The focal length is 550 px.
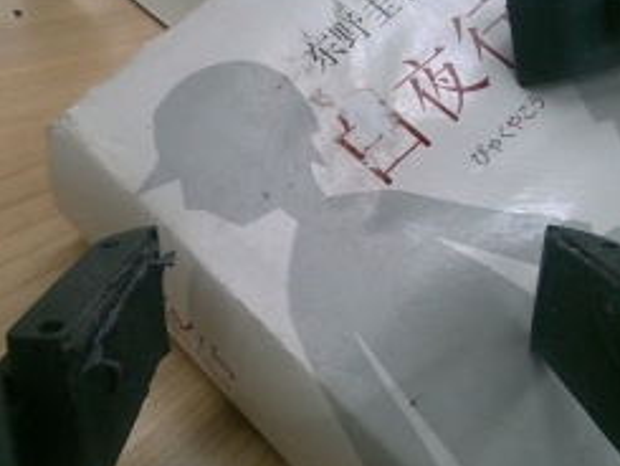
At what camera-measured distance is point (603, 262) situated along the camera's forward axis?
8.5 centimetres

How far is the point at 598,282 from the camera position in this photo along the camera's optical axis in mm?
84

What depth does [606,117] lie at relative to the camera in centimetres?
14.2

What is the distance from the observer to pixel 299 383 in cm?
9.3

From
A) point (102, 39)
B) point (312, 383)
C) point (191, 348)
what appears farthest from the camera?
point (102, 39)

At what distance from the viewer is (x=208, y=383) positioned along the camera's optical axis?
0.144 m

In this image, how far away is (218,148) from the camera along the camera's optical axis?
12.2cm

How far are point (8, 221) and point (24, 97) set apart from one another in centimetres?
6.0

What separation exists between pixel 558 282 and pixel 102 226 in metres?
0.099

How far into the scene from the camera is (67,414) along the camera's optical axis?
0.214 ft

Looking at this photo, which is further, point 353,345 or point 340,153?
point 340,153

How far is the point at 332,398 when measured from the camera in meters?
0.090

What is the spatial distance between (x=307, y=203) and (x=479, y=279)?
0.125 feet

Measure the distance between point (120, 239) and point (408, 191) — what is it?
0.063 meters

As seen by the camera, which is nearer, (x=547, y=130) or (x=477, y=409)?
(x=477, y=409)

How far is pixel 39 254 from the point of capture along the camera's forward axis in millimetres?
154

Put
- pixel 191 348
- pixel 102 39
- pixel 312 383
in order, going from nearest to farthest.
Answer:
1. pixel 312 383
2. pixel 191 348
3. pixel 102 39

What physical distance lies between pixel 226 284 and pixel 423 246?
42 millimetres

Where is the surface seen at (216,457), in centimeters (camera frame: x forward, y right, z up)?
(13.2, -2.3, -5.4)

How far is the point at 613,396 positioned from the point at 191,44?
119mm

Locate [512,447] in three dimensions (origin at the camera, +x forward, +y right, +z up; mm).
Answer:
(92, 34, -36)

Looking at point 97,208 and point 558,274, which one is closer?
point 558,274

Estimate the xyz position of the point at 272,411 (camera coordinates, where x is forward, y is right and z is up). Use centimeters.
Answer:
(10.3, -0.7, -3.3)
